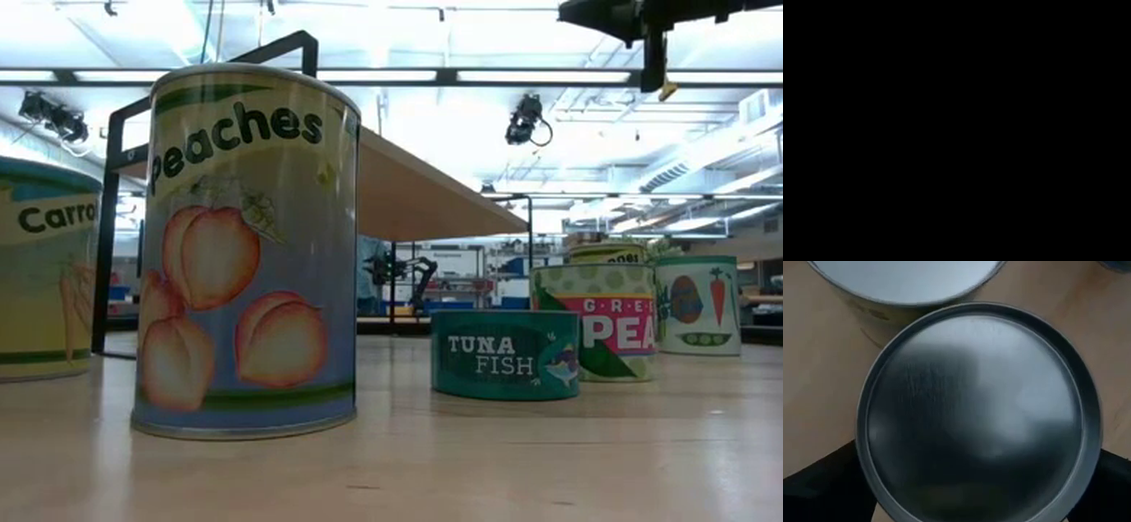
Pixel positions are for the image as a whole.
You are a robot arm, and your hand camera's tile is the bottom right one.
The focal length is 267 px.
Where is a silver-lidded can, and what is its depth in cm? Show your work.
Position in the image: (980, 421)
Opposite edges: (857, 422), (1100, 422)
Span in the image = 1100 - 857 = 243 px
Physical span ≈ 6.7 cm
Depth = focal length × physical span / span in the image = 267 × 6.7 / 243 = 7.4 cm
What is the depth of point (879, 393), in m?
0.072
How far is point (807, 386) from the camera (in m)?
0.162
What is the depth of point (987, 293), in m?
0.177
